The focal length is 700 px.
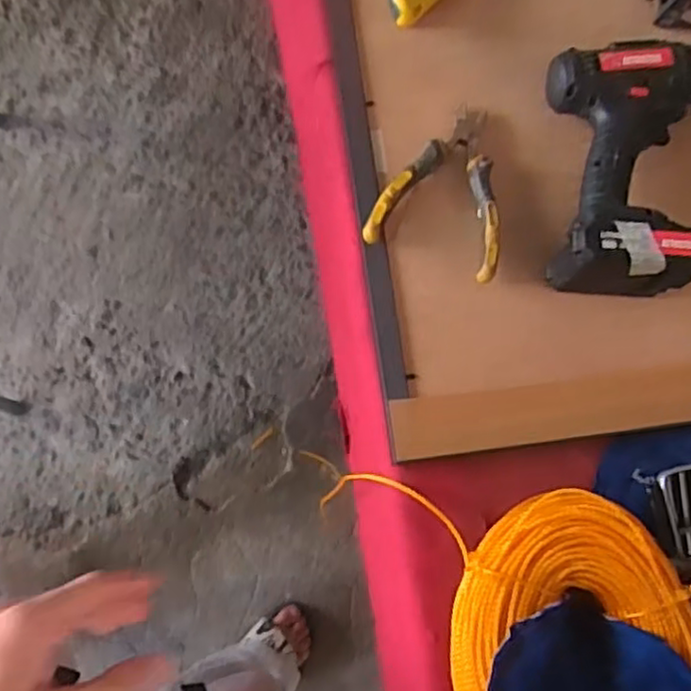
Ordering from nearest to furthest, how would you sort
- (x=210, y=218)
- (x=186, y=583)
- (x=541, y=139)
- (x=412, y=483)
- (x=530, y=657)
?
(x=530, y=657) < (x=412, y=483) < (x=541, y=139) < (x=186, y=583) < (x=210, y=218)

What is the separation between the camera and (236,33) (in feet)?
4.971

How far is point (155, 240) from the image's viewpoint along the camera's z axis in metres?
1.393

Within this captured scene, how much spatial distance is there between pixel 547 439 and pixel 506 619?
160 millimetres

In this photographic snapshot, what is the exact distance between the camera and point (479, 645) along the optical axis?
1.570 ft

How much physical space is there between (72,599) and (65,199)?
122.0 cm

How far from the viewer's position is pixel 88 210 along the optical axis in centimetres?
140.9

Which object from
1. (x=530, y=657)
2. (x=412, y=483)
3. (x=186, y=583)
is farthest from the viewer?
(x=186, y=583)

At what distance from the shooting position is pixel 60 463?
1287 mm

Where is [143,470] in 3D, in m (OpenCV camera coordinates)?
(-0.379, 0.238, 1.297)

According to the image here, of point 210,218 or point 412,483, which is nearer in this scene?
point 412,483

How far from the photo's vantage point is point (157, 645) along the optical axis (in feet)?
4.000

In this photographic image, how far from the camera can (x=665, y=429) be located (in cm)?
59.0

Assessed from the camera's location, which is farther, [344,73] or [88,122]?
[88,122]

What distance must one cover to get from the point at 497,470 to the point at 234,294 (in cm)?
89.3

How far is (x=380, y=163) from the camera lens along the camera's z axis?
0.609 meters

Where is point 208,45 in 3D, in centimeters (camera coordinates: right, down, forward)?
(-27.8, -60.2, 150.1)

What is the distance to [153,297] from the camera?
137.3 centimetres

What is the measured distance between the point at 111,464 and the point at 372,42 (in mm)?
933

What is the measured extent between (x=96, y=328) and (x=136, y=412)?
17.8 centimetres

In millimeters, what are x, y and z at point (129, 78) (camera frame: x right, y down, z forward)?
(-429, -524, 1467)

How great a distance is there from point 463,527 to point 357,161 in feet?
1.041

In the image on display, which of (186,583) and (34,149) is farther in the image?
(34,149)
